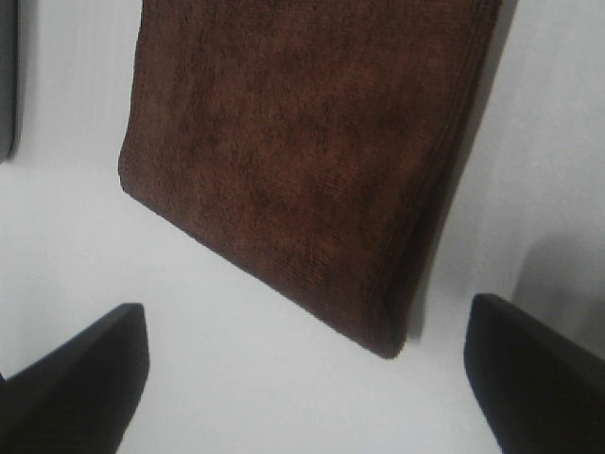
what is distance of the spot at pixel [96, 170] to the camera
0.278 m.
How far off is the spot at pixel [429, 26] from whoever took this picture?
0.127 m.
From where this photo was taken, how far away is the spot at pixel [305, 242]?
0.167 m.
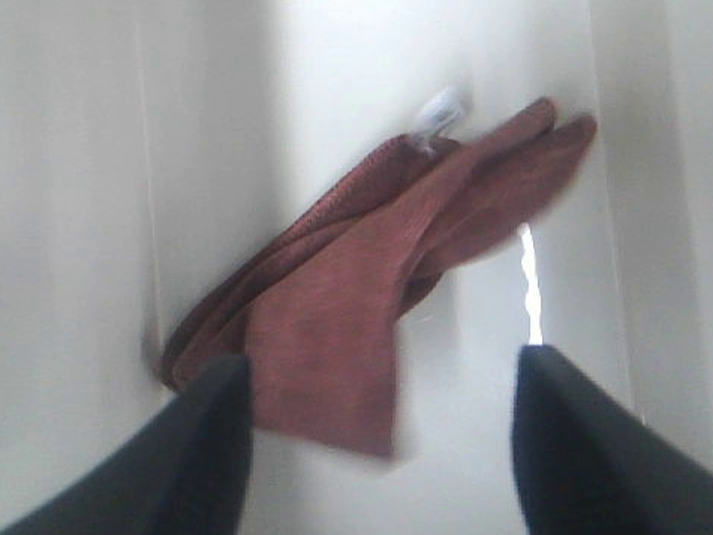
what is distance of the spot at pixel [477, 271] to the camera
0.357 m.
How far off is the spot at pixel [480, 65] from whoever took this picture?
0.352 m.
From where this photo was taken, how far away is the spot at pixel [414, 29]?
0.351 m.
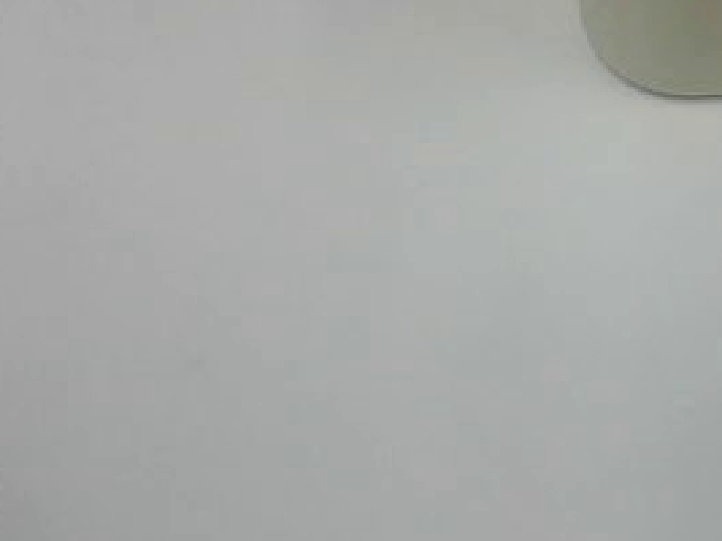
what is distance of the spot at pixel [455, 52] to the camera
0.428 m.
How far off is the spot at pixel [388, 12] from whoever took this picture?
0.437 m.
From where this photo was taken, how far away is the spot at pixel [628, 242]?
0.389 m.
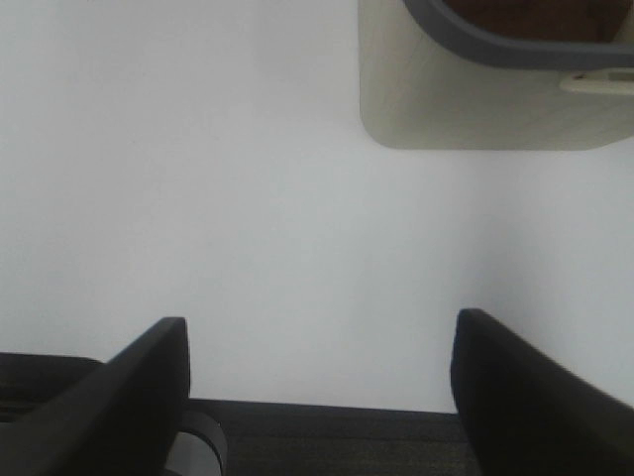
what is distance of the spot at pixel [445, 120] to the camera
0.308 m.
How far off is the spot at pixel [271, 442] from whoever took this picture?
0.376 m.
From where this photo was taken, how far away is the spot at pixel [182, 113]?
0.403 m.
